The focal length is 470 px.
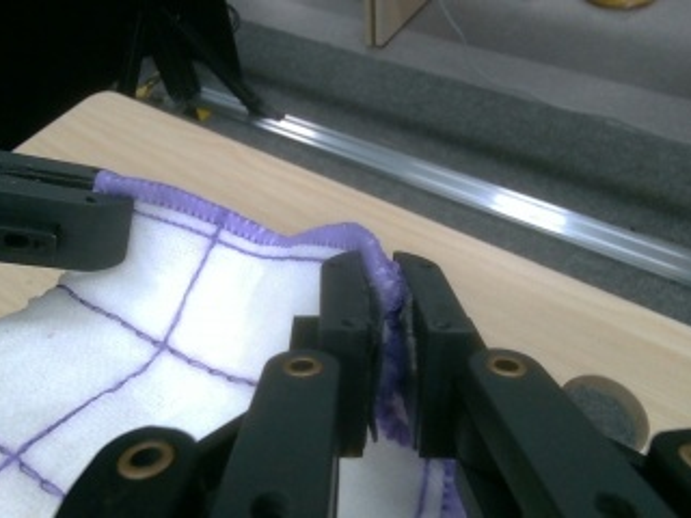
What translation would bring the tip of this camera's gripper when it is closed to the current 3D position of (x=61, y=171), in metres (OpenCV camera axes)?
(-0.089, -0.032, 0.023)

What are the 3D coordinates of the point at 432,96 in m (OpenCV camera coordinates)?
(0.266, -0.499, 1.443)

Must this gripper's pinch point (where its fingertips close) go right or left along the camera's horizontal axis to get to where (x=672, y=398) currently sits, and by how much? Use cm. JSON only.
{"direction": "right", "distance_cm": 18.7}

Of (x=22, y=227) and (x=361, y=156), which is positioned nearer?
(x=22, y=227)

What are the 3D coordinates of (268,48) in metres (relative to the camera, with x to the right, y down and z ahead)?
(-0.274, -0.751, 1.660)

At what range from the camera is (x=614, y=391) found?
28.8cm

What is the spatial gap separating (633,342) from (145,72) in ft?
5.139

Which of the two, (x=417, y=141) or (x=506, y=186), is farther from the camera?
(x=417, y=141)

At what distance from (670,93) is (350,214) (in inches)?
56.69

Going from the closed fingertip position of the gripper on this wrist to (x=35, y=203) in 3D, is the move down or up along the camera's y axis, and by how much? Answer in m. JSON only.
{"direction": "up", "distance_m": 0.021}

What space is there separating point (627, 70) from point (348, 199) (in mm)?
1467

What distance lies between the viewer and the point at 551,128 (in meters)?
1.324

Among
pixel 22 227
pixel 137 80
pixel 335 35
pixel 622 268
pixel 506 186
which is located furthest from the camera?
pixel 335 35

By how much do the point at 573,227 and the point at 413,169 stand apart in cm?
41.5

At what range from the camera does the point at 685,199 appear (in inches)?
45.52

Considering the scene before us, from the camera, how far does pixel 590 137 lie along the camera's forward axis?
129.6cm

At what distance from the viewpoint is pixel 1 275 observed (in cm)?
36.1

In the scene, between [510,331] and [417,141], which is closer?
[510,331]

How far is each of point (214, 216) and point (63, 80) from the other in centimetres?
128.3

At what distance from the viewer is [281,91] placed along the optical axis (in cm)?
152.4

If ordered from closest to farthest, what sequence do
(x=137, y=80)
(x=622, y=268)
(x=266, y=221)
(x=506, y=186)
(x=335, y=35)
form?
(x=266, y=221), (x=622, y=268), (x=506, y=186), (x=137, y=80), (x=335, y=35)

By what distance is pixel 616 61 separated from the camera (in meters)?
1.482

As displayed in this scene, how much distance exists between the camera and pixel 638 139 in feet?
4.202

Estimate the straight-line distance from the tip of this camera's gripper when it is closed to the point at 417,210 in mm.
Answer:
1117

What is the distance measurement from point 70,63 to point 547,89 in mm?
1318

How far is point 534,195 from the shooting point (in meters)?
1.200

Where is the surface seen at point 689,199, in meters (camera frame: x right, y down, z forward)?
(0.835, -0.144, 1.156)
